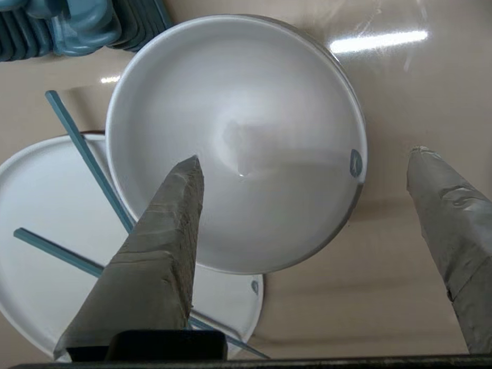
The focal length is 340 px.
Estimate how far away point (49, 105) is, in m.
0.245
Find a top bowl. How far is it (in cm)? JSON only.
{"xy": [238, 120], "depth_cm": 18.6}
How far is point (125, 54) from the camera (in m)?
0.238
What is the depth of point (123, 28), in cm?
17.6
